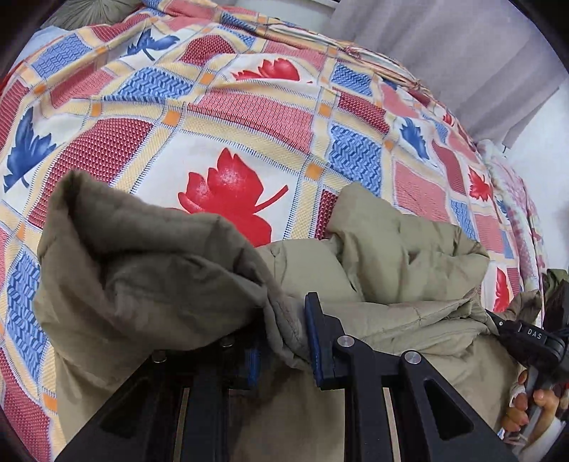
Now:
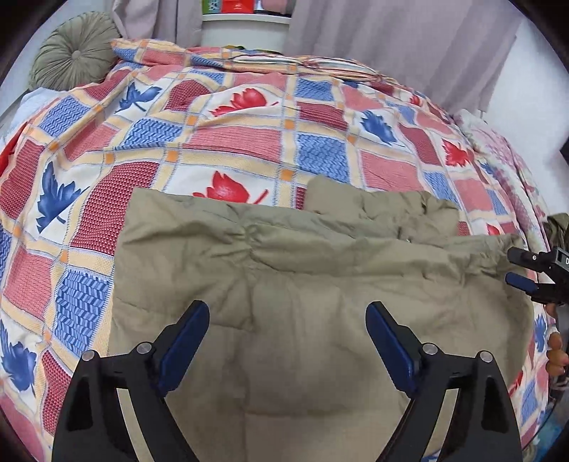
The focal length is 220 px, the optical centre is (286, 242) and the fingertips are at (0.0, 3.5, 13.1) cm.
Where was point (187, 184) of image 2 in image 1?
[183, 158]
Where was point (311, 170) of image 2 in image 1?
[343, 172]
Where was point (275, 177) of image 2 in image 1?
[299, 172]
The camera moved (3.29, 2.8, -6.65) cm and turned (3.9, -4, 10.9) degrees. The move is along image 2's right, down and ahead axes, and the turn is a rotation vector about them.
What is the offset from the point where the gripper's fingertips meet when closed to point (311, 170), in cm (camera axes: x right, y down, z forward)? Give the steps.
Match in image 1: (343, 172)
Lens distortion: small
Corrected for the turn = (343, 172) rotated by (-3.9, 4, -10.9) degrees = (345, 176)
Disparity in x = 345 - 311 = 34 px
Pixels from centre = 345 - 286 = 59 px
Depth = (focal length * move right - pixels from centre * move ahead) / disparity = (220 * 3.29 - 59 * (-6.65)) / 34 = (723.8 - (-392.35)) / 34 = 1116.15 / 34 = 32.8 cm
Right of the camera ≈ 3.9 cm
Down from the camera ≈ -11.3 cm
From the fingertips = (right, down, depth) - fingertips = (3.9, -11.3, 32.8) - (0.0, 3.5, 13.1) = (3.9, -14.8, 19.7) cm
Between the fingers? no
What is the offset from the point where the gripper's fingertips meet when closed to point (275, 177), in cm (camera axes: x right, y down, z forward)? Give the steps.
Match in image 1: (299, 172)
Lens distortion: small
Corrected for the turn = (299, 172) rotated by (-3.9, 4, -10.9) degrees = (302, 185)
Disparity in x = 302 - 275 = 27 px
Pixels from centre = 302 - 286 = 16 px
Depth = (focal length * move right - pixels from centre * move ahead) / disparity = (220 * 3.29 - 16 * (-6.65)) / 27 = (723.8 - (-106.4)) / 27 = 830.2 / 27 = 30.7 cm
Right of the camera ≈ -1.6 cm
Down from the camera ≈ -9.3 cm
From the fingertips = (right, down, depth) - fingertips = (-1.6, -9.3, 30.7) - (0.0, 3.5, 13.1) = (-1.6, -12.8, 17.6) cm
Between the fingers? no
